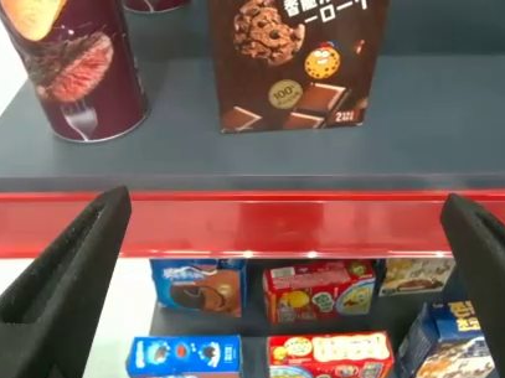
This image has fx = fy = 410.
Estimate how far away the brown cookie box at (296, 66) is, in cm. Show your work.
Physical size ≈ 8.4 cm
Edge pixels: (215, 66), (374, 66)
Size in pixels = 374 - 215 = 159 px
Distance from the camera = focal length · physical size / size in pixels = 410 · 8.4 / 159 = 21.7 cm
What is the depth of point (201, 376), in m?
0.468
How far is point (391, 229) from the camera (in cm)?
22.0
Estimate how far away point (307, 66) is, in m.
0.214
